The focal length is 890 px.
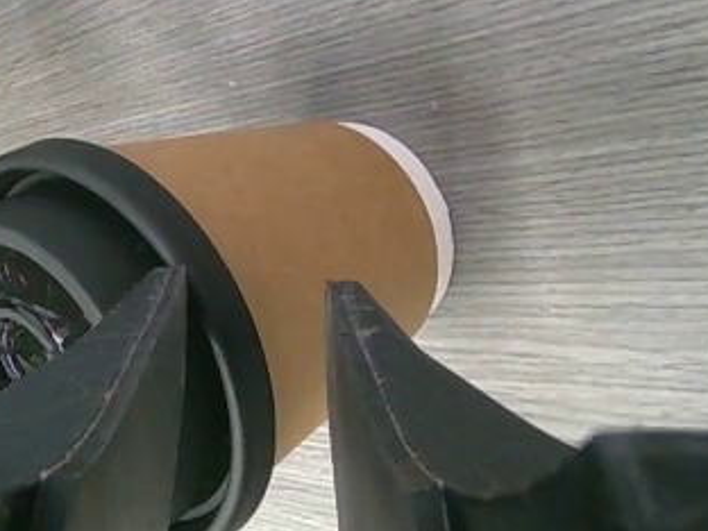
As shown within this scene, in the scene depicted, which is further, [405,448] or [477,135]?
[477,135]

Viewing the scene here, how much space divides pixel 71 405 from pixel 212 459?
70 mm

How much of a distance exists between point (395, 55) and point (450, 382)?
141mm

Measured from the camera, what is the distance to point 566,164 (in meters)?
0.20

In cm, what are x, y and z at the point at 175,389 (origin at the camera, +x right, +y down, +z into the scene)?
(-2.6, 1.8, 12.7)

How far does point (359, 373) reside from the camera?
0.329 ft

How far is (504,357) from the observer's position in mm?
233

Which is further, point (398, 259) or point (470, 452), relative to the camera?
point (398, 259)

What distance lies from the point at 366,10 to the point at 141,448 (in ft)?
0.51

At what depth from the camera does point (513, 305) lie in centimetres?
22.6

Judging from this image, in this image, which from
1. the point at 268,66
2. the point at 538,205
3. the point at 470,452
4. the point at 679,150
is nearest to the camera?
the point at 470,452

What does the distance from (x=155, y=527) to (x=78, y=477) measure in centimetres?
4.6

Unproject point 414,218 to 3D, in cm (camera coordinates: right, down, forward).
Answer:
(1.4, -1.1, 21.3)

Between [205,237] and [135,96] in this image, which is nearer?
[205,237]

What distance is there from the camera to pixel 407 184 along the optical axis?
21.7 centimetres

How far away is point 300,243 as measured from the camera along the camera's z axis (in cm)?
17.5

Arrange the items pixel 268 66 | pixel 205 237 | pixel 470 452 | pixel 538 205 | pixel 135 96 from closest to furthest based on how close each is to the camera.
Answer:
1. pixel 470 452
2. pixel 205 237
3. pixel 538 205
4. pixel 268 66
5. pixel 135 96

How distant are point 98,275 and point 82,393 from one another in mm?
62

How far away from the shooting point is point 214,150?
0.18 m

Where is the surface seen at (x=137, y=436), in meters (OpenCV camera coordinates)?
(-0.023, 0.018, 0.093)

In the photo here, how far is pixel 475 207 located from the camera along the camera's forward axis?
223 mm

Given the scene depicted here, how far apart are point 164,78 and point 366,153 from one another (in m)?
0.09

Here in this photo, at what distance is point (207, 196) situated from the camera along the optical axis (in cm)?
16.5
